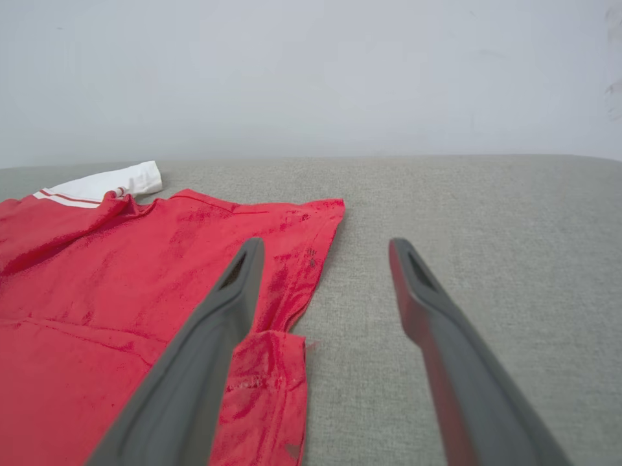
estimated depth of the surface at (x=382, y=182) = 0.333 m
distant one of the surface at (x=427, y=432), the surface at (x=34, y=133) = the surface at (x=34, y=133)
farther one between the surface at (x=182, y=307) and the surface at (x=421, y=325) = the surface at (x=182, y=307)
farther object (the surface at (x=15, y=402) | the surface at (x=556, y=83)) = the surface at (x=556, y=83)
